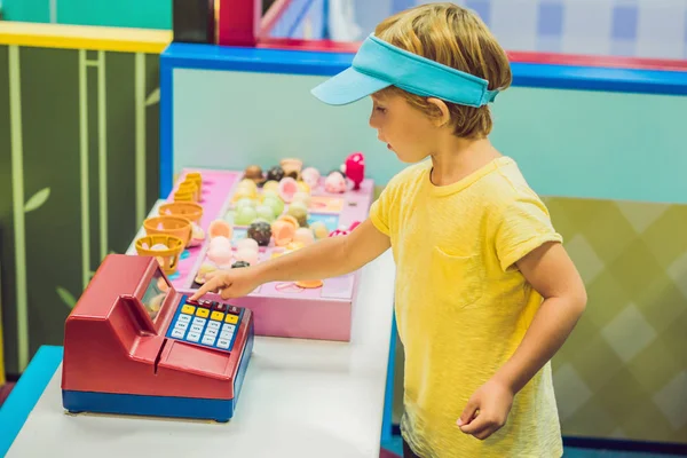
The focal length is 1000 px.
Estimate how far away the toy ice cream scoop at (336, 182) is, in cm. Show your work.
Opposite edges: (323, 183), (346, 183)
Actual span ≈ 4.3 cm
Span in the image = 346 - 323 = 23 px
Depth = focal length · actual span / span in the image = 1000 · 4.3 / 23 = 187.0 cm
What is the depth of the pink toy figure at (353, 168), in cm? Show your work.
Opposite edges: (357, 151), (355, 190)
Actual span ≈ 7.6 cm
Span in the image = √((357 - 355)² + (190 - 151)²) = 39 px
Depth = focal length · actual span / span in the image = 1000 · 7.6 / 39 = 194.9 cm
